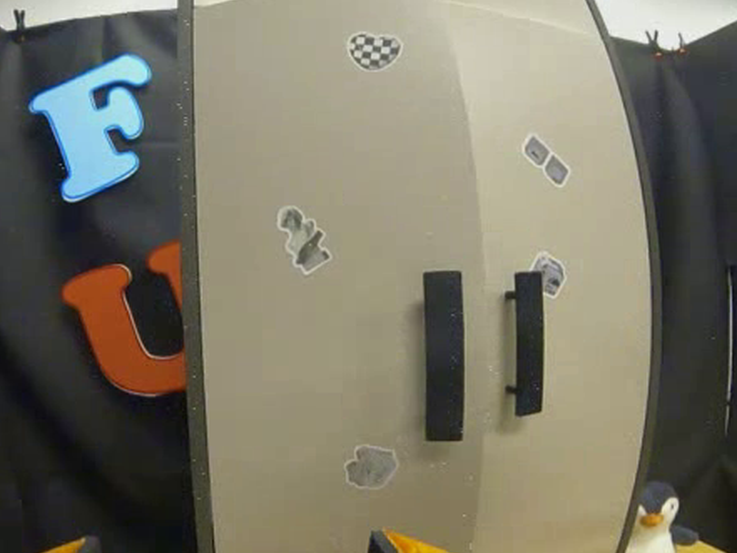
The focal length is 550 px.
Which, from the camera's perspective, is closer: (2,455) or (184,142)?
(184,142)

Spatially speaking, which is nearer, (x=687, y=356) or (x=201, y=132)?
(x=201, y=132)

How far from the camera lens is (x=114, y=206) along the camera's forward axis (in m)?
0.943

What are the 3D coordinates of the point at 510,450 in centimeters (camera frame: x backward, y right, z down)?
(-47.0, 14.3, 18.2)

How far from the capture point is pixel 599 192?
50.8 cm

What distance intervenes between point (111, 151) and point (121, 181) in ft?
0.247

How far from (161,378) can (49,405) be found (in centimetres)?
25.4

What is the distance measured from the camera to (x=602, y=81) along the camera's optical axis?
1.737 feet

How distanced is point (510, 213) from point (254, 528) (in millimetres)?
395

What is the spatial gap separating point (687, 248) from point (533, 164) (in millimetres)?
931

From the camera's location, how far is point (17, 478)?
870mm

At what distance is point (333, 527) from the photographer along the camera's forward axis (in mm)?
427

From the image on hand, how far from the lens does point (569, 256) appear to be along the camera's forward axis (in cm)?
49.0

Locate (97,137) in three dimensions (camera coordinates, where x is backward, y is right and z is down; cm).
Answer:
(-92.5, -52.4, -32.8)

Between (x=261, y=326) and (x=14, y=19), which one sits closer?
(x=261, y=326)

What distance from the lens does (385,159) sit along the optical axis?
0.432m

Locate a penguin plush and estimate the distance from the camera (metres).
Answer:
(647,542), 0.667 metres

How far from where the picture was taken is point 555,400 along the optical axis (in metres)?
0.483
